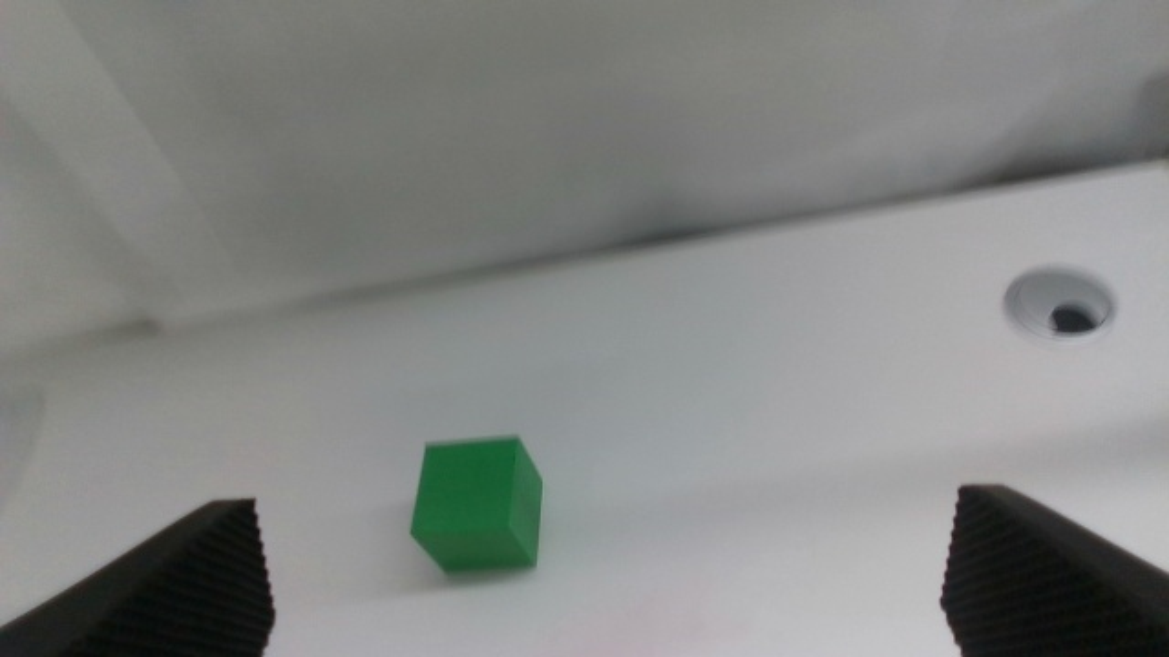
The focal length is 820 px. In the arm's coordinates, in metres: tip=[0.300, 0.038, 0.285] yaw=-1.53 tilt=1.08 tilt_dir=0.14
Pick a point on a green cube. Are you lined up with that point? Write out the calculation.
Green cube: at (477, 506)
Where the gripper would land if it went straight down: below the picture
Offset right in the picture ≈ -0.100 m
Offset up in the picture ≈ 0.144 m
Picture right, in the arm's axes = (cos(yaw), sin(yaw)) = (cos(-1.53), sin(-1.53)) = (0.041, -0.999)
Picture up, in the arm's axes = (-sin(yaw), cos(yaw)) = (0.999, 0.041)
Move = offset right · picture right + offset up · picture up = -0.100 · (0.041, -0.999) + 0.144 · (0.999, 0.041) = (0.140, 0.106) m
Goal = tip + move = (0.300, 0.038) + (0.140, 0.106) = (0.440, 0.144) m
Distance to move = √(0.140² + 0.106²) = 0.176 m
Lined up (within 0.02 m)? 0.176 ≥ 0.02, so no
